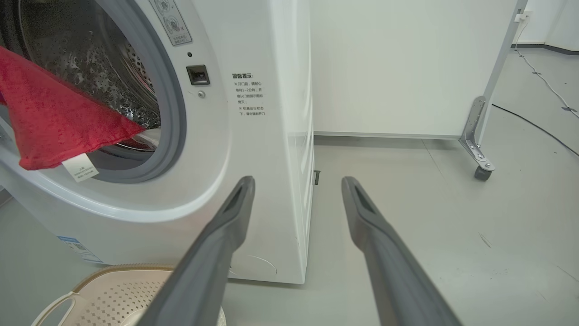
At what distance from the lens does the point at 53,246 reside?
2.059 feet

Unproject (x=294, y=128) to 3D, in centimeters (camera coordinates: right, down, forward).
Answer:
(0.8, -4.3, 28.1)

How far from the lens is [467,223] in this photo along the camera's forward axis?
23.26 inches

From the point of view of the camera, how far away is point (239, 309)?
0.46 m

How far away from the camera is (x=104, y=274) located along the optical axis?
0.40 metres

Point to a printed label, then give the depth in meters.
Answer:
(249,95), 0.225 meters

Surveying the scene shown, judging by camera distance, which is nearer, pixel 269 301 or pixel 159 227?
pixel 159 227

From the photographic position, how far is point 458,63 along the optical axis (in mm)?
664

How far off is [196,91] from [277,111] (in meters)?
0.10

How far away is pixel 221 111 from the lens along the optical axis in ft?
0.84

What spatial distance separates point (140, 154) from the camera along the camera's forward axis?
1.230ft

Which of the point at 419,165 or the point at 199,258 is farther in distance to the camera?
the point at 419,165

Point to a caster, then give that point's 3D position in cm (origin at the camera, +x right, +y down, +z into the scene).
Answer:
(481, 173), at (62.8, 3.5, 70.2)

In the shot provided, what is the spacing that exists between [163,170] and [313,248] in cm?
40.1

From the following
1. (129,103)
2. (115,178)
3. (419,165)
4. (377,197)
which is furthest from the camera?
(419,165)

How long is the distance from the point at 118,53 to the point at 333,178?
0.72 metres

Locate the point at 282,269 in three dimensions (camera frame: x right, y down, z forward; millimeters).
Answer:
(-12, 209, 434)

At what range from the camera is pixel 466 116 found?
29.96 inches

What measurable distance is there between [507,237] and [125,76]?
1082 mm
